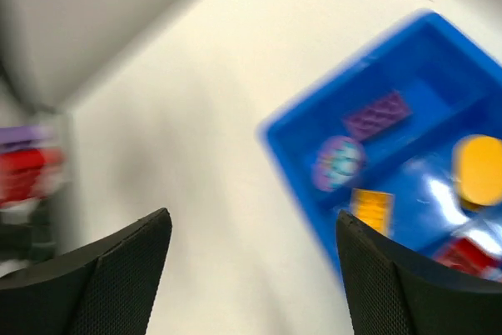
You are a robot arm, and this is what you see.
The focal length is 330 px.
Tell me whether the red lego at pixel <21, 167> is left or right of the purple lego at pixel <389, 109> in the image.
left
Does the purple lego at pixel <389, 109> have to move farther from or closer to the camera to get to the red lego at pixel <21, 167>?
closer
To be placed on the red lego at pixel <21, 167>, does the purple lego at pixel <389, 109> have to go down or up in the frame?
down
